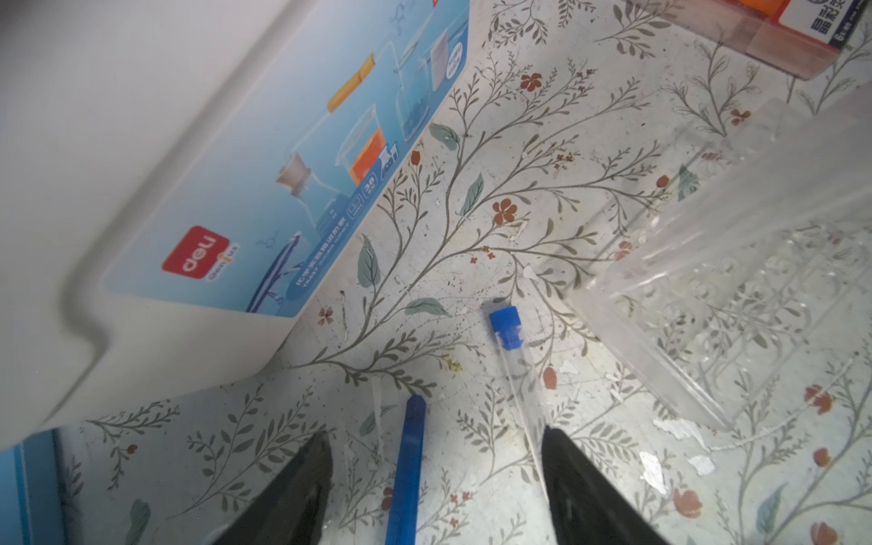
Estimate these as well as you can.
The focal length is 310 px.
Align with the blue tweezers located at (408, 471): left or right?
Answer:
left
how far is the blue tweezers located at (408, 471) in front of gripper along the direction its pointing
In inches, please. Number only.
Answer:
1.4
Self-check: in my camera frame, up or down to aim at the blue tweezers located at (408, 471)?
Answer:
down
